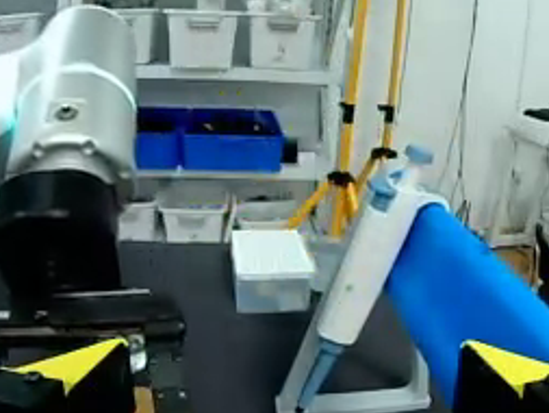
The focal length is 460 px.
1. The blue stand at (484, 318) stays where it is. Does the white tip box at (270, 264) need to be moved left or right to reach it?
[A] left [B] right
[B] right
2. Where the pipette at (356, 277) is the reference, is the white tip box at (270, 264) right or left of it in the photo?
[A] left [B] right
[A] left
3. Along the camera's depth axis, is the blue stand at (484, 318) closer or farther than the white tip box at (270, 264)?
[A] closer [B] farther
[A] closer
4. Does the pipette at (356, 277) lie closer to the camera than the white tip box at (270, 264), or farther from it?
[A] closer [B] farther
[A] closer
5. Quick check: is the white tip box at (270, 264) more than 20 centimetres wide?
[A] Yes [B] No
[B] No
